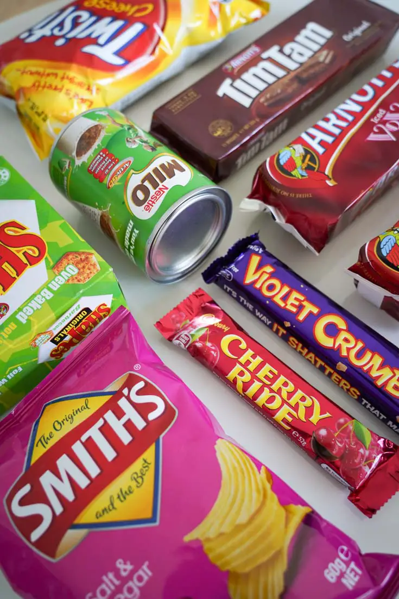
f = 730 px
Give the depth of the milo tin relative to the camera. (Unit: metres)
0.426 meters
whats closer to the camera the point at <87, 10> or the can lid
The can lid
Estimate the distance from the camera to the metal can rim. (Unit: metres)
0.424 meters
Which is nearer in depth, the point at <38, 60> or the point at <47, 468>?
The point at <47, 468>
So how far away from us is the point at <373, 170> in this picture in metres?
0.469 meters
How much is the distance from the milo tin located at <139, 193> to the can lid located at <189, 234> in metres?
0.048 meters
